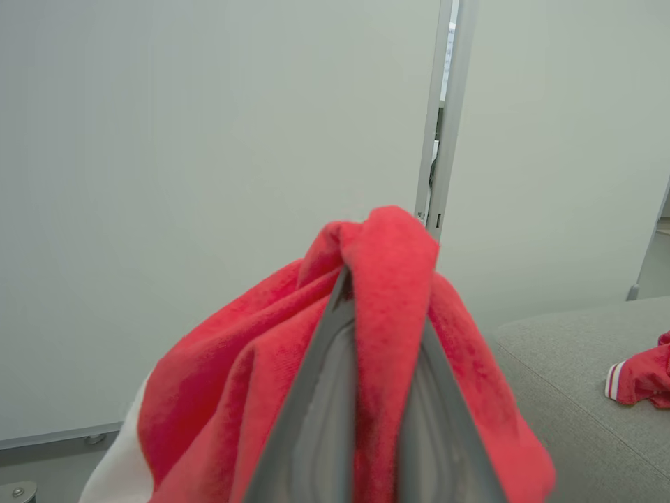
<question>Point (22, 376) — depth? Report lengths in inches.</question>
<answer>24 inches from the camera.</answer>
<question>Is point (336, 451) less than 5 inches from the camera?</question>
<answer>yes</answer>
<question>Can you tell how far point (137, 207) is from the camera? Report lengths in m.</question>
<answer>Close to 0.59 metres.</answer>
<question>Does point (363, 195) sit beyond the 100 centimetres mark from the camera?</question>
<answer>no</answer>
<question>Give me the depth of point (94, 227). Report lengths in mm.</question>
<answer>It's 578 millimetres away.</answer>
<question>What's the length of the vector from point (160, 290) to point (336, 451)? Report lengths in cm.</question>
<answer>Around 67 centimetres.</answer>
